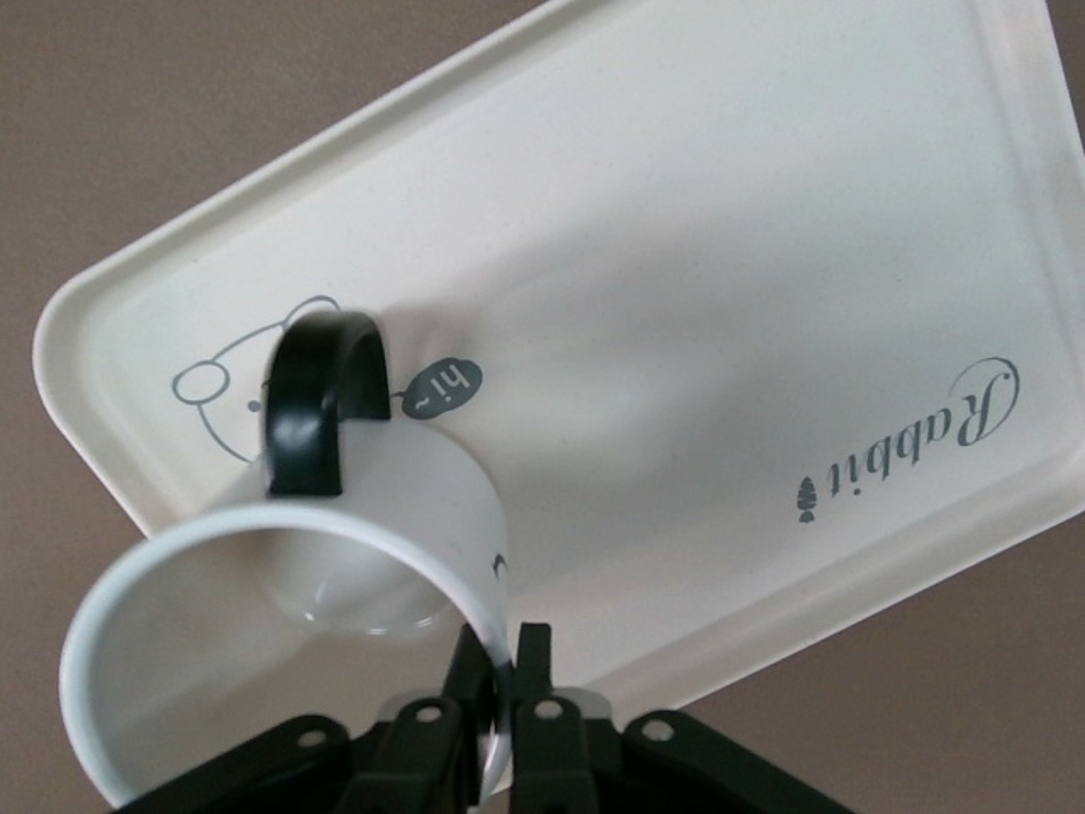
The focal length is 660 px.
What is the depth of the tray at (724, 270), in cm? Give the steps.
Physical size ≈ 22.5 cm
Edges: (468, 50), (769, 661)
Size in the image = sqrt((769 - 468)^2 + (661 - 50)^2) = 681 px
Distance from the camera = focal length * physical size / size in the image = 660 * 22.5 / 681 = 21.8 cm
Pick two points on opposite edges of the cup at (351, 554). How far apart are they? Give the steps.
Physical size ≈ 8.5 cm
Edges: (116, 562), (504, 549)
Size in the image = sqrt((504 - 116)^2 + (562 - 549)^2) = 388 px
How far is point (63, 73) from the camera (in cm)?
18.1
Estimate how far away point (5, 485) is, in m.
0.212
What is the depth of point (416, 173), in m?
0.191
